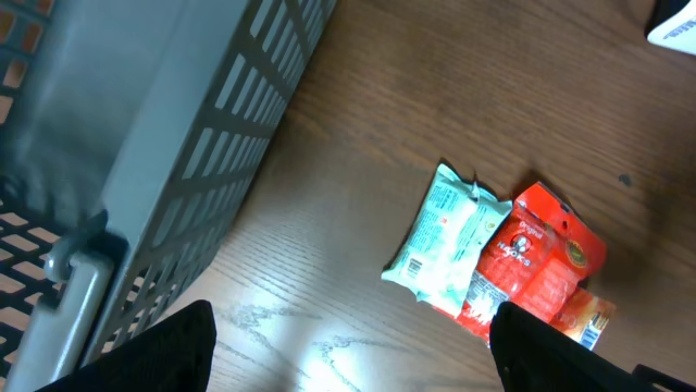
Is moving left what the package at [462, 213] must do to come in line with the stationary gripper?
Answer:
Yes.
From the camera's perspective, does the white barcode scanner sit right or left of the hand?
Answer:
Right.
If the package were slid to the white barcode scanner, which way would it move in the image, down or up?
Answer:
Up.
